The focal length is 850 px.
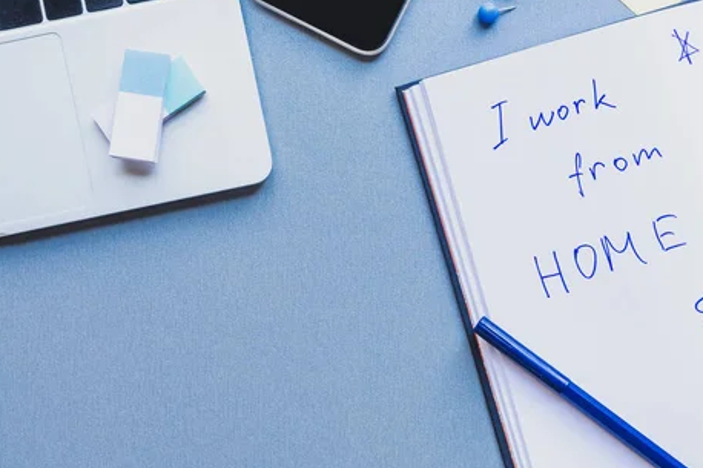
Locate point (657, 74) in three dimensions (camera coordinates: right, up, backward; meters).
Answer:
(0.18, 0.09, -0.49)

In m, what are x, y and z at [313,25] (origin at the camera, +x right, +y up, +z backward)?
(-0.02, 0.12, -0.50)

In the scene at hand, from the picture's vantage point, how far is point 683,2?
494 millimetres

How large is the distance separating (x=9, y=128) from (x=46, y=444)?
183mm

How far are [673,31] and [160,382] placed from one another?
1.17ft

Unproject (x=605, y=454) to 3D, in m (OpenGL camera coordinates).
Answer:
(0.15, -0.13, -0.48)

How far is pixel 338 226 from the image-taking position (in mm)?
498

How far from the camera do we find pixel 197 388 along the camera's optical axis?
50 centimetres

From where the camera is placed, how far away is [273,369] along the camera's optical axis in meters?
0.50

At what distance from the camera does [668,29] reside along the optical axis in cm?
48

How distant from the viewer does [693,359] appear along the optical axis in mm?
479

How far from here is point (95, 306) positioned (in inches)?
19.7

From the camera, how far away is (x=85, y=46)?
1.56 ft

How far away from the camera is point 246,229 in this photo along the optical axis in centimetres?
50

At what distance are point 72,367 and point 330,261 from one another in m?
0.16

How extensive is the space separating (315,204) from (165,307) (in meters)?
0.11

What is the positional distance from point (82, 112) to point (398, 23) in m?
0.19

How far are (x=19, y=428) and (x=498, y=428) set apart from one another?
0.28 meters
